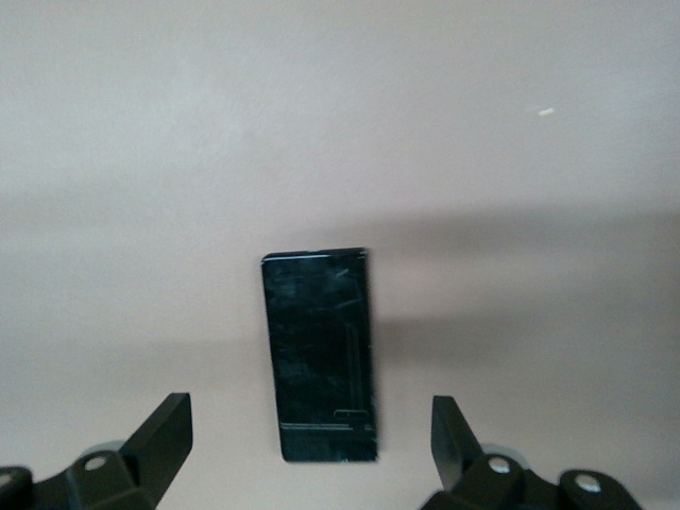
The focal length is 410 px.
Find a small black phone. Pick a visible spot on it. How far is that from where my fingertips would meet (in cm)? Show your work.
Where the fingertips would meet: at (315, 406), depth ≈ 16.4 cm
Small black phone: at (315, 289), depth ≈ 27.7 cm
Ahead = object depth − fingertip depth = 27.7 − 16.4 = 11.3 cm
Right of the fingertips ≈ -0.8 cm
Down from the fingertips ≈ -3.8 cm
Total distance = √(ahead² + right² + down²) = √(11.3² + (-0.8)² + (-3.8)²) = 11.9 cm
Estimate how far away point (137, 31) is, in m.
0.262
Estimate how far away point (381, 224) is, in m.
0.278
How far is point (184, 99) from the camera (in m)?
0.268
